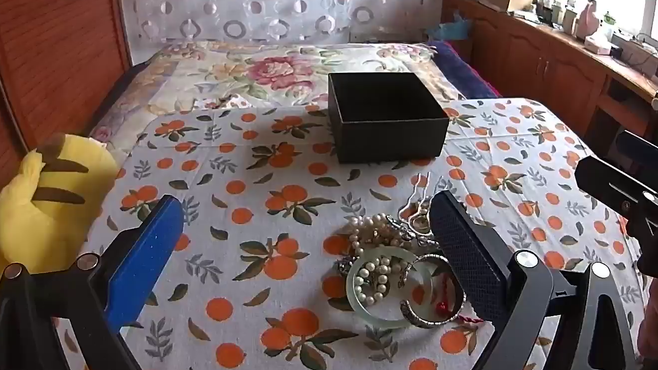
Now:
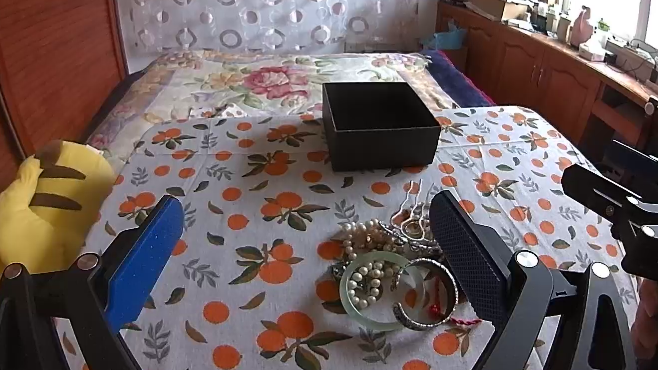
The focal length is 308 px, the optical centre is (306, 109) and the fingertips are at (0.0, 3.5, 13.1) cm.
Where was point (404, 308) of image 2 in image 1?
[411, 305]
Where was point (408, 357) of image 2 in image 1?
[415, 355]
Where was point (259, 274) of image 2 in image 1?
[263, 270]
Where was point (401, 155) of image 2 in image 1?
[408, 147]
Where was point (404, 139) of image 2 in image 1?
[411, 131]
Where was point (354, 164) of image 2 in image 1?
[360, 156]
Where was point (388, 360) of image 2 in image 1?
[394, 358]
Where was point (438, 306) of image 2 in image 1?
[445, 303]
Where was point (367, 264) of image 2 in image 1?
[374, 260]
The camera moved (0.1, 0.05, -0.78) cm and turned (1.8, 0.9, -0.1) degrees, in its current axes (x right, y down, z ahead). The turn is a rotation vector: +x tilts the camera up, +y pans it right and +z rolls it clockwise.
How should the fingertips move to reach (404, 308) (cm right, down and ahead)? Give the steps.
Same point in image 1: (411, 305)
Lens distortion: too large to triangulate
Depth ~ 19.9 cm
Right of the camera ~ 7.7 cm
Down from the camera ~ 15.8 cm
From the fingertips = (right, down, depth) - fingertips = (7.7, 15.8, 19.9) - (0.0, 3.5, 13.1) = (7.7, 12.3, 6.8) cm
Between the fingers? no
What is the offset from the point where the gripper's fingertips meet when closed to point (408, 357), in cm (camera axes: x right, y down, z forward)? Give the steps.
Same point in image 1: (415, 355)
Lens distortion: large, but it has little effect on this depth
Without the rotation = (415, 355) rotated by (-1.8, -0.9, 0.1) degrees = (412, 370)
Disparity in y = 370 - 357 = 13 px
Pixels from centre = 370 - 109 = 261 px
Depth = (focal length * move down - pixels from centre * move ahead) / disparity = (308 * 0.05 - 261 * (-0.78)) / 13 = (15.4 - (-203.58)) / 13 = 218.98 / 13 = 16.8 cm
Right of the camera ~ 7.8 cm
Down from the camera ~ 18.9 cm
From the fingertips = (right, down, depth) - fingertips = (7.8, 18.9, 16.8) - (0.0, 3.5, 13.1) = (7.8, 15.4, 3.7) cm
Between the fingers? no
